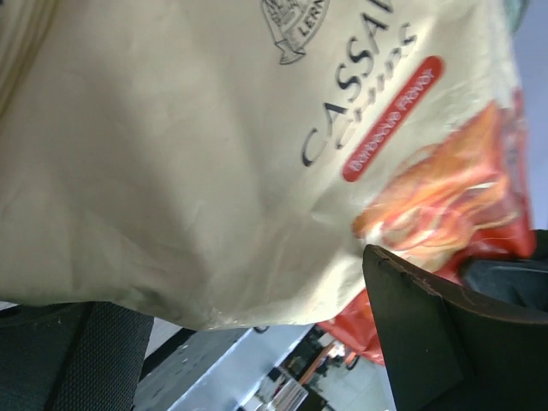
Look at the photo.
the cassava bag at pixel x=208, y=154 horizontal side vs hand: left
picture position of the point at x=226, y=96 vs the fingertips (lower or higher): higher
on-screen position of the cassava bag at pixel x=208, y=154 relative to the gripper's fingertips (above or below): above
